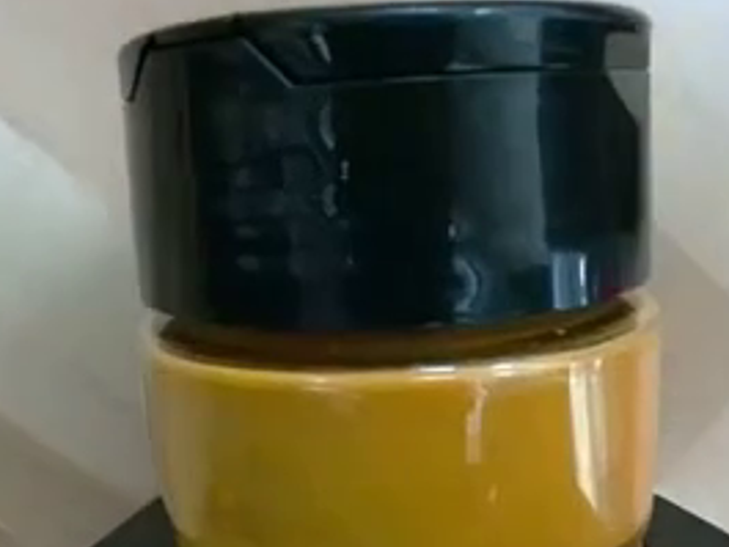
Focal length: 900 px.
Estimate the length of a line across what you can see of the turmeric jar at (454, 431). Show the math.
Actual size: about 4.0 cm
Edges: (154, 440), (652, 426)
Apparent size = sqrt((652 - 154)^2 + (440 - 426)^2) = 498 px
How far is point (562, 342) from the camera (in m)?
0.066
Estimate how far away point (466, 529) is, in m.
0.065
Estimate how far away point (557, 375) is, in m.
0.064
